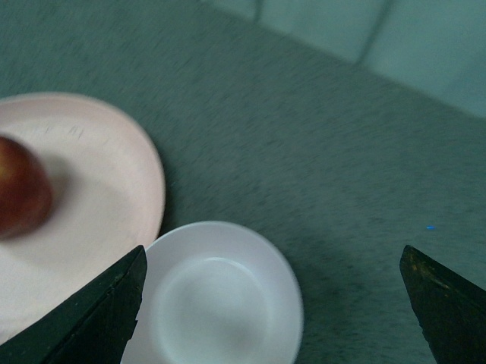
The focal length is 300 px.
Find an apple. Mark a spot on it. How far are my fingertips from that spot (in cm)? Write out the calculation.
Where the fingertips would meet: at (267, 253), depth: about 10.0 cm
Apple: at (26, 189), depth: about 23.8 cm
Forward = object depth - fingertip depth = 23.8 - 10.0 = 13.8 cm
Right of the fingertips: about -18.1 cm
Down from the fingertips: about -2.0 cm
Straight-line distance = sqrt(forward^2 + right^2 + down^2) = sqrt(13.8^2 + (-18.1)^2 + (-2.0)^2) = 22.8 cm
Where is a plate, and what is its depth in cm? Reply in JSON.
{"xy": [100, 158], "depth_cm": 29.8}
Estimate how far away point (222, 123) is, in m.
0.335
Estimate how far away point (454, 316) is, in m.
0.078
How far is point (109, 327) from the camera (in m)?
0.078
